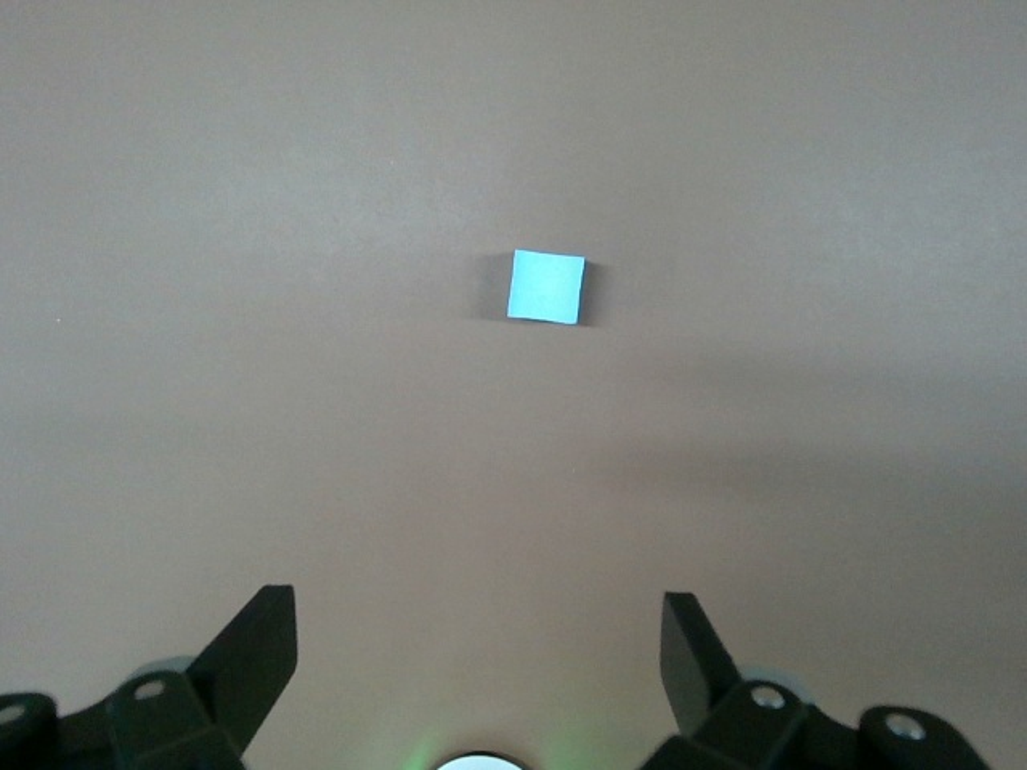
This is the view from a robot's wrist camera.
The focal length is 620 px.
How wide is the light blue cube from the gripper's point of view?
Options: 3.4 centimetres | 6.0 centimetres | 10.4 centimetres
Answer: 6.0 centimetres
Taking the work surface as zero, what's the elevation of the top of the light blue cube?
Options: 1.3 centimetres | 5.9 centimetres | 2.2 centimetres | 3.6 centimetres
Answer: 5.9 centimetres
